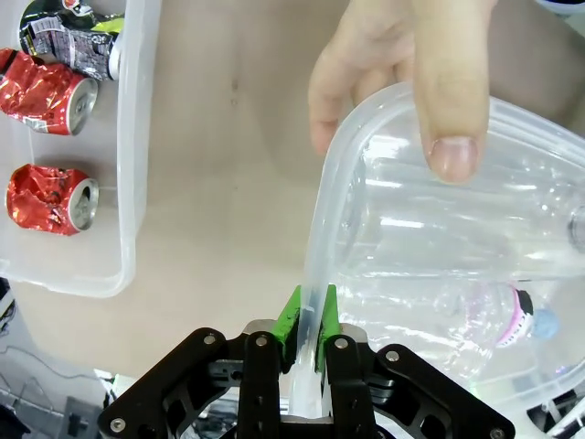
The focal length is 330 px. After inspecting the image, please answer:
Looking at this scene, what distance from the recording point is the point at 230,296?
0.362 metres

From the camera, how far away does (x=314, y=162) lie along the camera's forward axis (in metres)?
0.295

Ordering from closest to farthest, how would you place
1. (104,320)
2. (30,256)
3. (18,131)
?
(18,131)
(30,256)
(104,320)

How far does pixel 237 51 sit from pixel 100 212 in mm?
208

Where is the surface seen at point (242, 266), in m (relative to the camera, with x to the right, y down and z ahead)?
(-0.052, 0.044, 0.344)

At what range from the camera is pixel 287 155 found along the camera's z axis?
29.0 cm

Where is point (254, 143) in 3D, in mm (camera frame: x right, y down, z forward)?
(-33, -71, 283)

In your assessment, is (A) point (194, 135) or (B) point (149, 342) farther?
(B) point (149, 342)

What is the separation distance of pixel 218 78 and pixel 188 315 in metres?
0.267

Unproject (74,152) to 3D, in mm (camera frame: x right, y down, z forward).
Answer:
(-212, -70, 270)

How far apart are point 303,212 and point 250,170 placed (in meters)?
0.065

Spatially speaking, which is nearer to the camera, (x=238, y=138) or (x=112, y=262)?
(x=238, y=138)

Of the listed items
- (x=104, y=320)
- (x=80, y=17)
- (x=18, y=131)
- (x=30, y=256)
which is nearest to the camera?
(x=80, y=17)

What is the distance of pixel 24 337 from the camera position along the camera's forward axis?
159.1 centimetres

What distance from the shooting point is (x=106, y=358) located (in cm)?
41.2

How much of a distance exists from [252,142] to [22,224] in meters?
0.244

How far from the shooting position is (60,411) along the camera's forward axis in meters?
2.032

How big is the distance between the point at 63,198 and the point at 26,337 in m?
2.169

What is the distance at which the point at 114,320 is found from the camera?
37.5cm

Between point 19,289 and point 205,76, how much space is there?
0.388 meters

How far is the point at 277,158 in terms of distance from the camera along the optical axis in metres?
0.291

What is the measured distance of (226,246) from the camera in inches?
13.03

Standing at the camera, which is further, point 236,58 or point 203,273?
point 203,273
